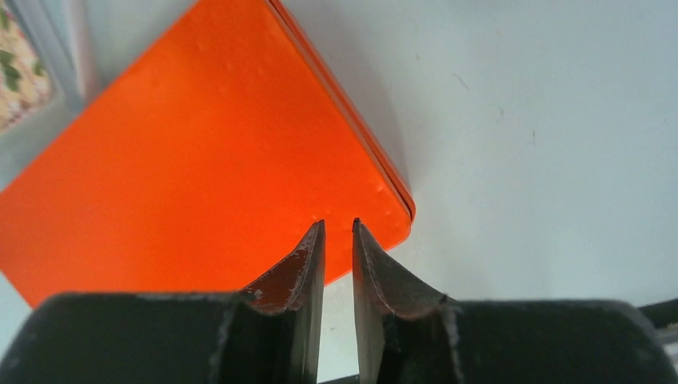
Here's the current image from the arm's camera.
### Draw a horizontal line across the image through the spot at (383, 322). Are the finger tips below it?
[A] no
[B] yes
[A] no

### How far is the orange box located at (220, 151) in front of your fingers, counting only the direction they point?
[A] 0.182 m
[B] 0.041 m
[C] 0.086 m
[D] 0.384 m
[C] 0.086 m

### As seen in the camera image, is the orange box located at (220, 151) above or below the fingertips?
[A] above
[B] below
[A] above

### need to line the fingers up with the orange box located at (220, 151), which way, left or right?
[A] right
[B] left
[B] left

